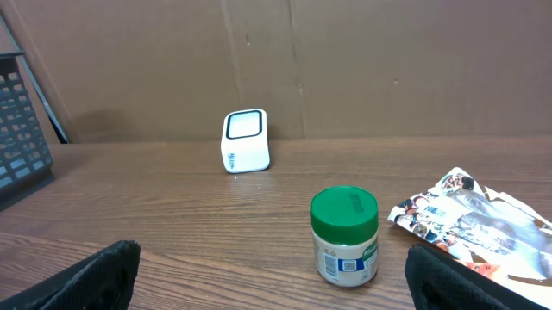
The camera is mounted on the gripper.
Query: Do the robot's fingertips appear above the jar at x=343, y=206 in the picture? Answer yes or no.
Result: No.
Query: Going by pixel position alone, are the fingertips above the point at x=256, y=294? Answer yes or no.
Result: Yes.
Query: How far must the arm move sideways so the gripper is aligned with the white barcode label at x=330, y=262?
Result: For the fingers to line up with the white barcode label at x=330, y=262, the hand should shift 5.5 cm to the right.
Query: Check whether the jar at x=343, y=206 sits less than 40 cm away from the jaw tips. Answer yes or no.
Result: Yes.
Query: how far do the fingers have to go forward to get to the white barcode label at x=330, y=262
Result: The remaining forward travel before the fingers are even with the white barcode label at x=330, y=262 is 13.3 cm.
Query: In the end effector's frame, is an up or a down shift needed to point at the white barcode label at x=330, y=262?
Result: In the gripper's frame, the vertical direction toward the white barcode label at x=330, y=262 is down.
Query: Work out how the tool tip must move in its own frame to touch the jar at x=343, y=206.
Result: Using the gripper's own axes, the move from the fingertips to the jar at x=343, y=206 is 6.8 cm to the right, 8.9 cm down and 15.6 cm forward.
